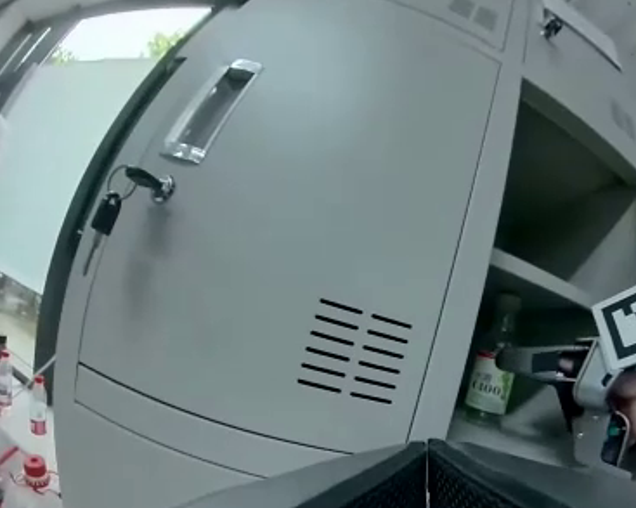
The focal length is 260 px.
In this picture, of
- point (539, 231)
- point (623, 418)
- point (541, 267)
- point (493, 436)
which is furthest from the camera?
point (539, 231)

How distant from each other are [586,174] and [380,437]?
48.1 cm

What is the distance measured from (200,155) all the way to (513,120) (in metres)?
0.286

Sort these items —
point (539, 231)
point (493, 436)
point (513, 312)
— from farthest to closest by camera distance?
point (539, 231), point (513, 312), point (493, 436)

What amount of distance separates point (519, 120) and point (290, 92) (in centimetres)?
29.3

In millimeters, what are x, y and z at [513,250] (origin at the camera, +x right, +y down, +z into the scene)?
(471, -29, 528)

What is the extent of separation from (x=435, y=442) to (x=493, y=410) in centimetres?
28.5

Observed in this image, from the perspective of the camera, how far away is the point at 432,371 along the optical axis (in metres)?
0.159

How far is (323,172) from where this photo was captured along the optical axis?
7.89 inches

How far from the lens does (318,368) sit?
0.545 ft

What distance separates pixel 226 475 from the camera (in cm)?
15.1

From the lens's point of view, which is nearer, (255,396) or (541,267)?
(255,396)

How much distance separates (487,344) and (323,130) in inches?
13.45

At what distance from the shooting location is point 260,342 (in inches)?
6.81

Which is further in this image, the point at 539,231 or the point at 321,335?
the point at 539,231

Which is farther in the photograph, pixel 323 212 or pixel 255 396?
pixel 323 212

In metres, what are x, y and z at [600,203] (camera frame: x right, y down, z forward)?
(0.463, -0.122, 0.285)

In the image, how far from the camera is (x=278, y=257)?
18.6 cm

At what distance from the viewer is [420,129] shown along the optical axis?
208 mm

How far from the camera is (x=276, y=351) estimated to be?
17.1 cm

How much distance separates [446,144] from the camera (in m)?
0.204

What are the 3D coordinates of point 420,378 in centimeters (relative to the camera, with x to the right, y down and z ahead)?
(6.7, 8.7, 15.8)

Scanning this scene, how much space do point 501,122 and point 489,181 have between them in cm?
7.8
